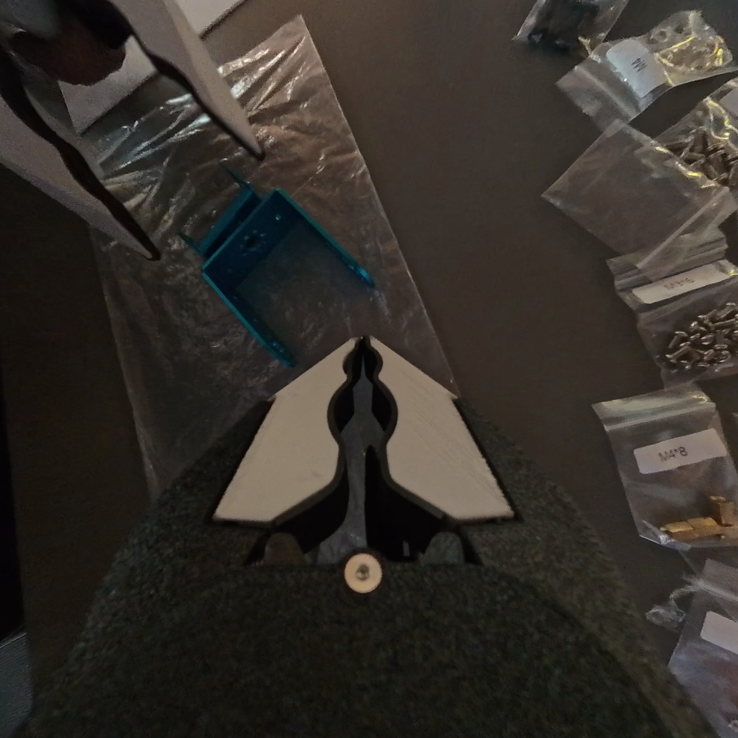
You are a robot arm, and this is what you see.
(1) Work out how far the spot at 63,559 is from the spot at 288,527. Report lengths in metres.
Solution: 0.219
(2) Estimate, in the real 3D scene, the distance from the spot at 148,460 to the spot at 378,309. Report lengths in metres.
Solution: 0.155
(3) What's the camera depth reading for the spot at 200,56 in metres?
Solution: 0.131
